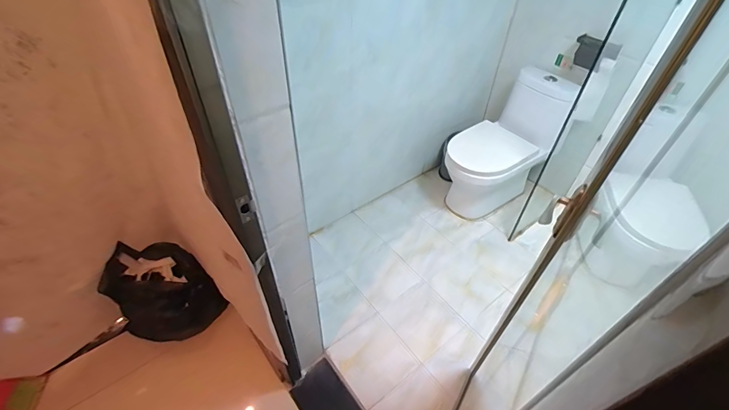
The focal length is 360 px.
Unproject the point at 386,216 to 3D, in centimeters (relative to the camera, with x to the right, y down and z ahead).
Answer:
(13.9, 7.0, 223.5)

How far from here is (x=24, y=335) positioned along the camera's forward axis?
1.330 m

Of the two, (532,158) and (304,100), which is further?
(532,158)

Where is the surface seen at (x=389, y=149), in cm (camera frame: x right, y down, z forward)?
(14.6, -32.1, 205.6)

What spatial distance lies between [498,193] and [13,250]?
2.177 metres

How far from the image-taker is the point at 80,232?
1.363 m

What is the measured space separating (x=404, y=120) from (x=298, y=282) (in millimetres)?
1219

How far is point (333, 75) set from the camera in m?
1.584

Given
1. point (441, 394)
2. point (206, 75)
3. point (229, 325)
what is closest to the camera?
point (206, 75)

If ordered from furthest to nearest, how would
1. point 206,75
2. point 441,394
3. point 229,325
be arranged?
point 229,325 > point 441,394 > point 206,75

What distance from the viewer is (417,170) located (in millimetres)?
2452

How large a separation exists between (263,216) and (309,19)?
855mm

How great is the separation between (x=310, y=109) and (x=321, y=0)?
452 millimetres

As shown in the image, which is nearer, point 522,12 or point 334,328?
point 334,328

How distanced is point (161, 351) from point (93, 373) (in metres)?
0.247

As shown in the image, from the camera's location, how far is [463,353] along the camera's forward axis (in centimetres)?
161.4

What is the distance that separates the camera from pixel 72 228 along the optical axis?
1.330 m

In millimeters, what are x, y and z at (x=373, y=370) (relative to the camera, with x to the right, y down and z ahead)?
(38, 742, 1589)

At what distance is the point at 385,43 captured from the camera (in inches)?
65.93

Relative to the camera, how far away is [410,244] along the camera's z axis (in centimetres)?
208.3

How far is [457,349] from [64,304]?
1643 mm

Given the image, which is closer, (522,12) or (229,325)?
(229,325)

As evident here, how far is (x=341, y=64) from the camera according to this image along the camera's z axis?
5.175 ft
